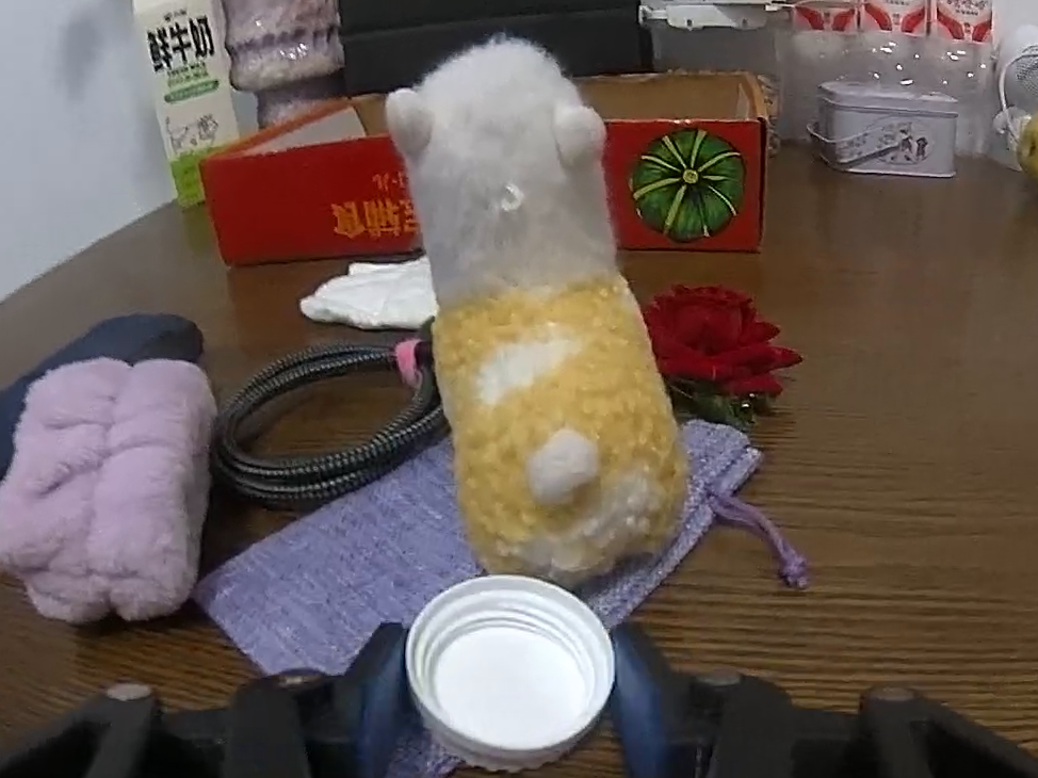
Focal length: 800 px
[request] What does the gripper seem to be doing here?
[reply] It seems to be holding a round white lid above a table of assorted items, perhaps to move it or set it down.
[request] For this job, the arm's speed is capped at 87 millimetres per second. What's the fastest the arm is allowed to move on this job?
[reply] The arm may move at up to 87 millimetres per second.
[request] Jaw opening for the white bottle cap @ x=509, y=674? A rough figure will do. Tell me briefly.
[reply] 37 millimeters, roughly.
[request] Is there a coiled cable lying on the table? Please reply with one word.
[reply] Yes
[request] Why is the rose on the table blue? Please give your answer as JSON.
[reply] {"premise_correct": false, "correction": "The rose is red, not blue."}
